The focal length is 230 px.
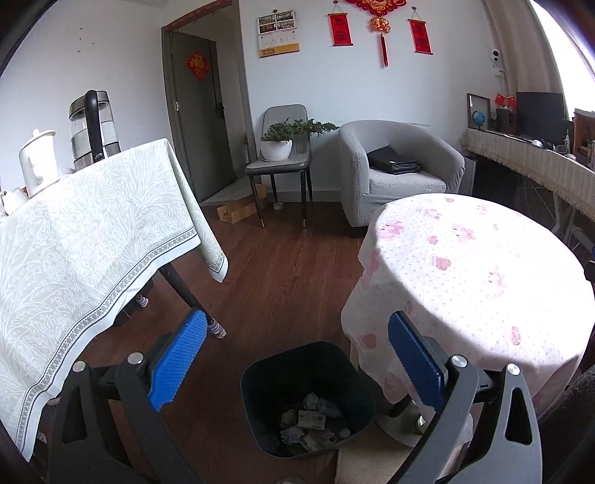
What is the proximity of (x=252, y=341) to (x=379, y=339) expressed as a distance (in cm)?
60.9

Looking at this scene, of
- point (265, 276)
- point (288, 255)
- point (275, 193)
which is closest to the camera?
point (265, 276)

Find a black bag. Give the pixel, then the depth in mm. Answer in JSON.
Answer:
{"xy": [394, 159], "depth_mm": 1277}

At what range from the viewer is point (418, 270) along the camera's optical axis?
0.858 ft

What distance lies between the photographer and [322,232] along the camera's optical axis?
4.781 feet

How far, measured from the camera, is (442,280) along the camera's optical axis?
24.0 cm

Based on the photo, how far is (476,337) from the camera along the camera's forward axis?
16.0cm

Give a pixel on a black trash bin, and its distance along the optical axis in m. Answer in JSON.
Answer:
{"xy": [260, 379], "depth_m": 0.449}

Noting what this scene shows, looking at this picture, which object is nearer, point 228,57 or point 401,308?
point 401,308

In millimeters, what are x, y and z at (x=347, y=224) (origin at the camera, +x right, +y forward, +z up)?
(351, 1519, 151)

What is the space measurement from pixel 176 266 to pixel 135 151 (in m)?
1.064

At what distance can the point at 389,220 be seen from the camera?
384 mm

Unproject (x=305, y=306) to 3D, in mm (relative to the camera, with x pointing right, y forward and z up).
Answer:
(39, 930, -251)

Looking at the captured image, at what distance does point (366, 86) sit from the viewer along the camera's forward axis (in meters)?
1.334

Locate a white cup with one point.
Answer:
(37, 159)

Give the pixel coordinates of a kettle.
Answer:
(93, 126)

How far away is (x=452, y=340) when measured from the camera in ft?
0.574

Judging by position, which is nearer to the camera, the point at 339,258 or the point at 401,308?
the point at 401,308

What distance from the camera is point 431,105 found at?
1270 mm

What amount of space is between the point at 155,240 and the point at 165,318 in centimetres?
65.1

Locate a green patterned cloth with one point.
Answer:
(86, 238)

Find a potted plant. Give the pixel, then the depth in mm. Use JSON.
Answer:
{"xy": [279, 141], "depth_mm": 1367}

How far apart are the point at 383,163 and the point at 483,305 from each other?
1.254m
